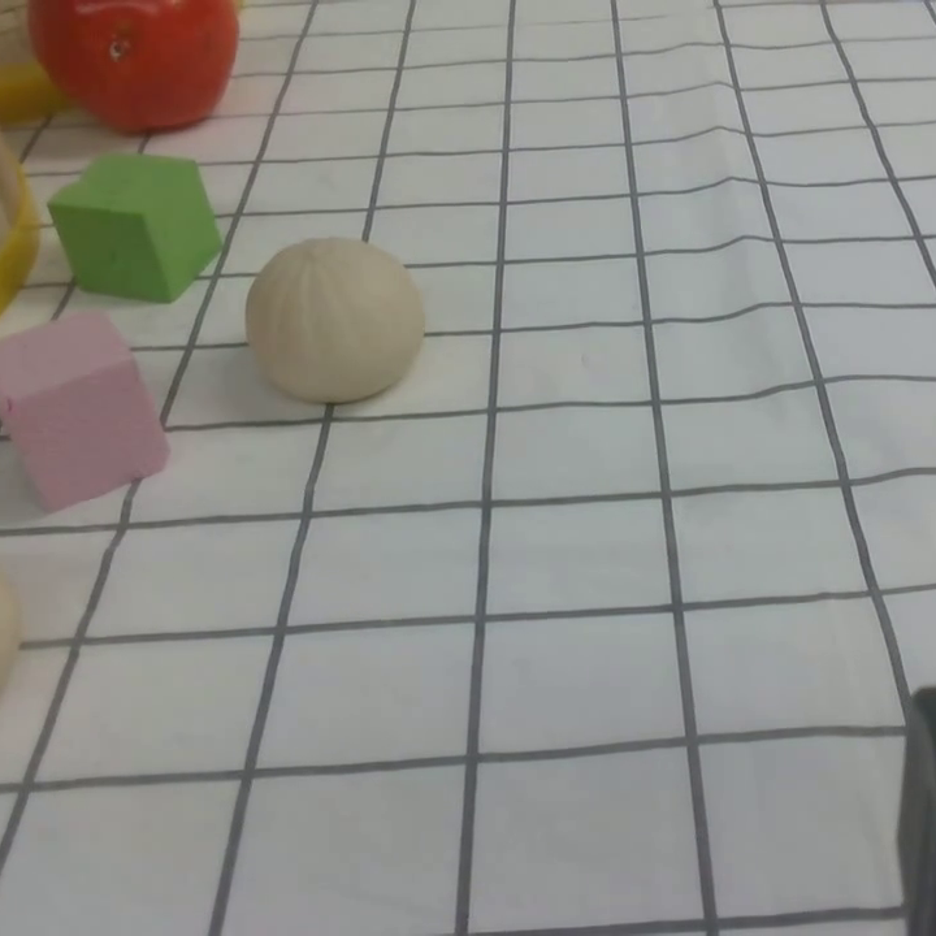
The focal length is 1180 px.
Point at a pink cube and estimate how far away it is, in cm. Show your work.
Location: (76, 408)
Endpoints: (43, 325), (110, 490)
Size in pixels = √((110 - 43)² + (490 - 325)²) = 178 px
Actual size ≈ 4.7 cm
Distance from the camera = focal length × actual size / size in pixels = 1180 × 4.7 / 178 = 31.2 cm
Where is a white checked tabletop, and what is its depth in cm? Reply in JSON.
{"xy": [926, 259], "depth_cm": 39.1}
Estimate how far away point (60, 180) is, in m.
0.458
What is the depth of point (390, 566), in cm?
30.0
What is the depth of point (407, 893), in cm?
23.4
